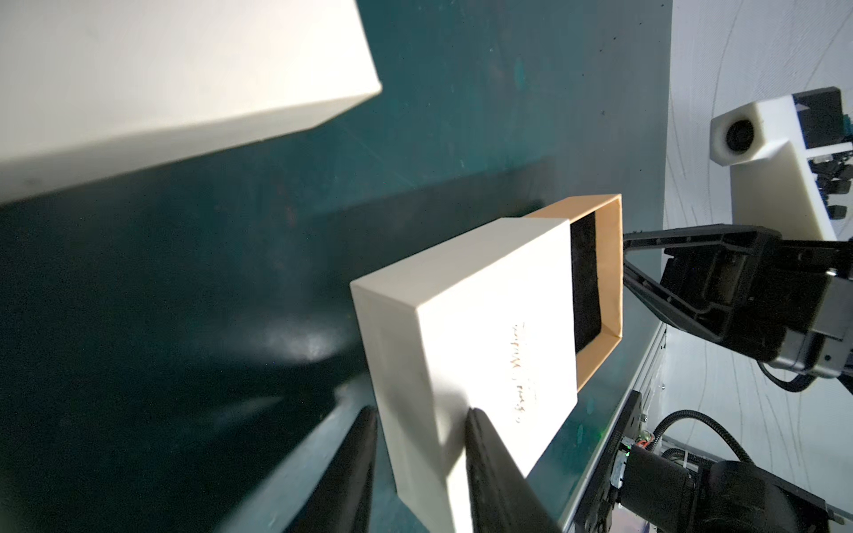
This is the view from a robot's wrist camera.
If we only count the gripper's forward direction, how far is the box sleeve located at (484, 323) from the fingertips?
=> 13 millimetres
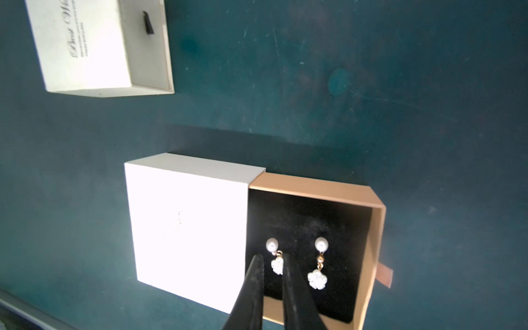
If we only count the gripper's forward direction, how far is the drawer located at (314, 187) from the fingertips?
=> 37 millimetres
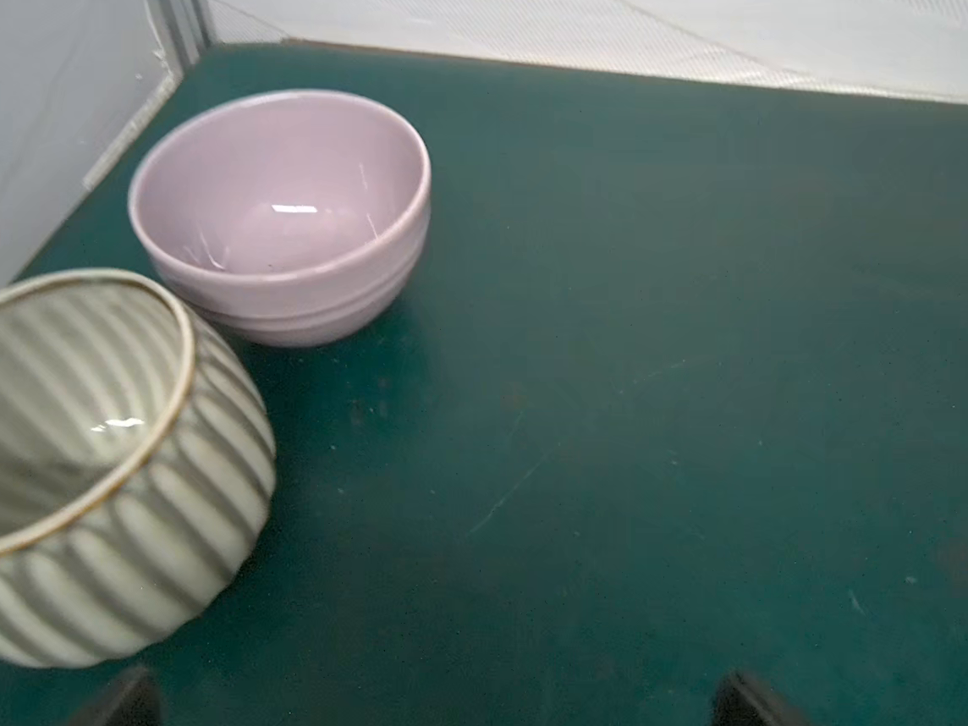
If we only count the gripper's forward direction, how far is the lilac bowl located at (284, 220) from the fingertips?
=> 210 millimetres
